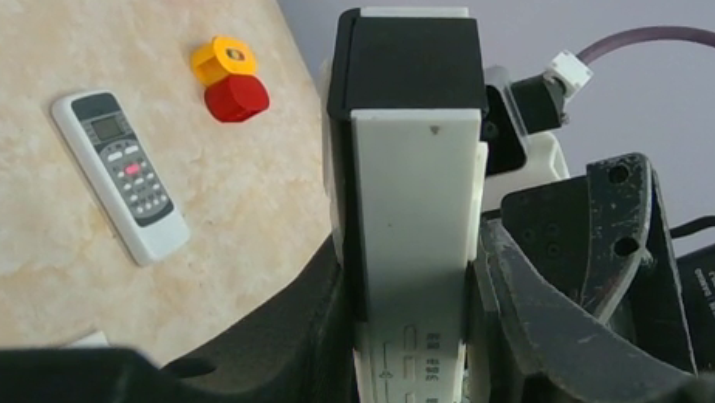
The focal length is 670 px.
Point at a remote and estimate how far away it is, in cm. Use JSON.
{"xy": [98, 132], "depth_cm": 47.9}
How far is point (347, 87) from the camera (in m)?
0.094
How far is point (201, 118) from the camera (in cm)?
62.2
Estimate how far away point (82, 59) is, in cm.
51.6
